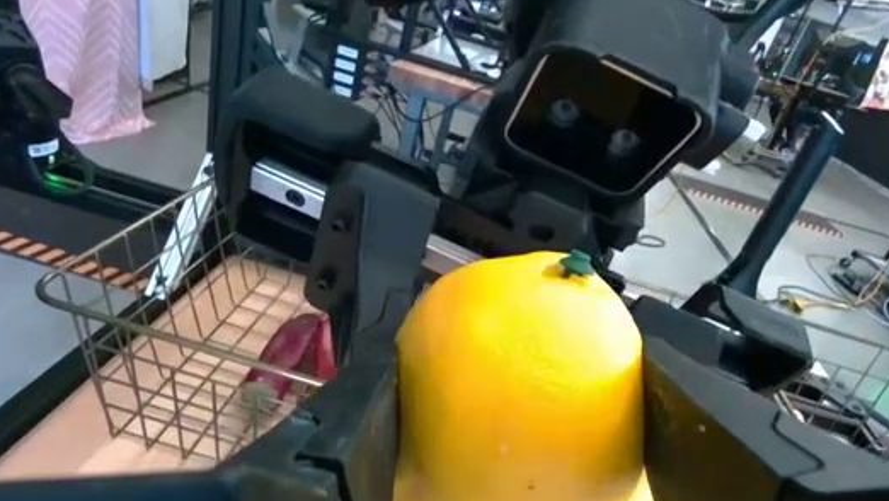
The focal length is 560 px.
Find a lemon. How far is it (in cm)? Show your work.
Position in the image: (518, 469)
Edge pixels: (400, 411), (640, 418)
Size in the image = √((640 − 400)² + (418 − 411)²) = 240 px
Physical size ≈ 4.1 cm
Depth = focal length × physical size / size in the image = 560 × 4.1 / 240 = 9.6 cm
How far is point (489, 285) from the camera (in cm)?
9.5
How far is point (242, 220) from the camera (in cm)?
17.7
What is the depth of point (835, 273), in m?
3.504
